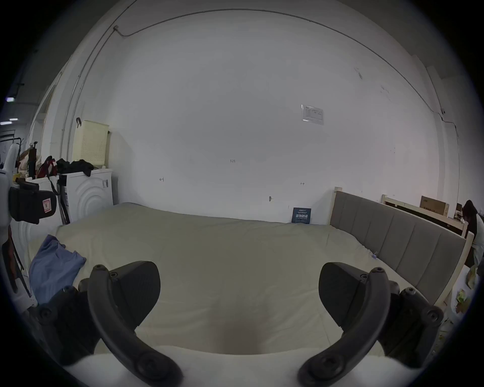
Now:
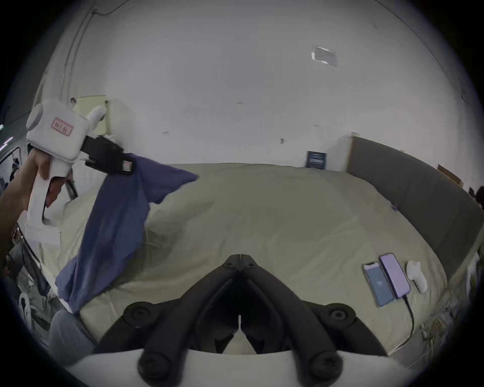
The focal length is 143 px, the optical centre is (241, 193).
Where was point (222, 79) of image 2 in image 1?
[219, 136]
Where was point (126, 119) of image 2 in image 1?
[125, 156]
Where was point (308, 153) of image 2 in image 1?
[294, 209]
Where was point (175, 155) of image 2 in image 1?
[168, 202]
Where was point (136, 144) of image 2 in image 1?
[132, 184]
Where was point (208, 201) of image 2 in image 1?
[202, 259]
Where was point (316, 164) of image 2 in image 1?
[301, 219]
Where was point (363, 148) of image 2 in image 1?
[346, 202]
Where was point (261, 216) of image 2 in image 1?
[250, 275]
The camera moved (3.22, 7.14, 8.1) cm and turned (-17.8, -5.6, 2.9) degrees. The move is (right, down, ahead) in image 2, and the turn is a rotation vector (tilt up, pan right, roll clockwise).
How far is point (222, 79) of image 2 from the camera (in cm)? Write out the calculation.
Match in image 1: (219, 136)
Lens distortion: too large to triangulate
Depth by eye ≈ 85.6 cm
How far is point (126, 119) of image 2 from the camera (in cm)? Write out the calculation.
Match in image 1: (125, 156)
Lens distortion: too large to triangulate
Depth by eye ≈ 101.5 cm
